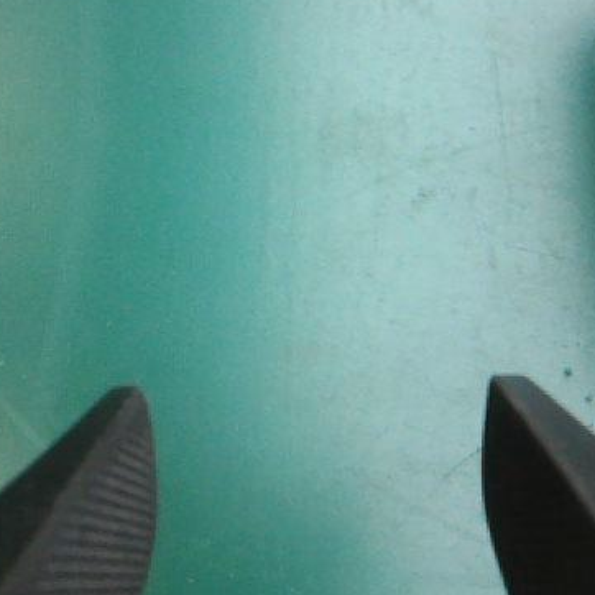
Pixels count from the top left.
- pointing at the teal-green cover near <334, 122>: required horizontal and vertical move
- 0.9 centimeters to the right; 0.0 centimeters up
- what is distance of the teal-green cover near <334, 122> to the camera
(A) 30.8 centimeters
(B) 55.3 centimeters
(C) 17.2 centimeters
(D) 99.3 centimeters
- A
